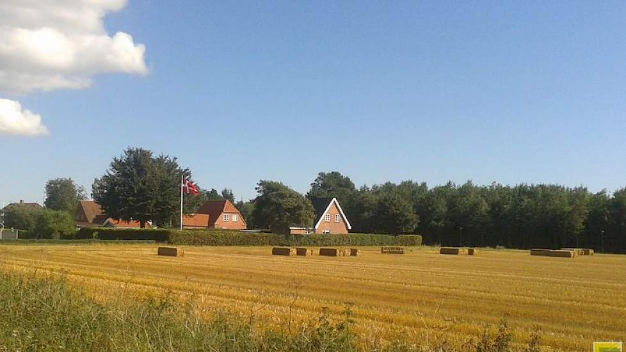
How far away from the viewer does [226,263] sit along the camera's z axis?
3694 centimetres

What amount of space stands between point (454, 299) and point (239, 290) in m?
7.04

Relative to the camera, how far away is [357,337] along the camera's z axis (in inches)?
443

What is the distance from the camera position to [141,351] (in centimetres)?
761

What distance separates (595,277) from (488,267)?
26.1ft

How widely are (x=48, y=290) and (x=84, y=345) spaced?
4.04m

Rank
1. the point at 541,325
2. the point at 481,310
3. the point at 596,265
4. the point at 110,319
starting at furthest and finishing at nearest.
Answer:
1. the point at 596,265
2. the point at 481,310
3. the point at 541,325
4. the point at 110,319

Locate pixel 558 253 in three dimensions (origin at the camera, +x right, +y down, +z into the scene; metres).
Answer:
(26.46, 8.31, 65.06)

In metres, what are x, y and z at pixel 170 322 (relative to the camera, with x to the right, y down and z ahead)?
(-2.13, 2.19, 9.01)

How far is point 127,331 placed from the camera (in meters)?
8.63

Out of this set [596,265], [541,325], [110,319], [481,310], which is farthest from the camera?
[596,265]

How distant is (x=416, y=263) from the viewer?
44031 mm

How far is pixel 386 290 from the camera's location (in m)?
21.6

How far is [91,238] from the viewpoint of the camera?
70688mm

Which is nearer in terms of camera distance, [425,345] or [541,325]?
[425,345]

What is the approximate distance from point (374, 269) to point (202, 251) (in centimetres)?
2485

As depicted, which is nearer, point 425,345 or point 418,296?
point 425,345

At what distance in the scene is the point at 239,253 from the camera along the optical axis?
5447 cm

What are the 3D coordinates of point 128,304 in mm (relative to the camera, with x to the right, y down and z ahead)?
(-3425, 2389, 11234)

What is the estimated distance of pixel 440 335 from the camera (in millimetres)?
12086

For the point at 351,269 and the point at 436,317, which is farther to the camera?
the point at 351,269

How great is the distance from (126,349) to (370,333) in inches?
212

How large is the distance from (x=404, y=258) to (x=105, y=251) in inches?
981
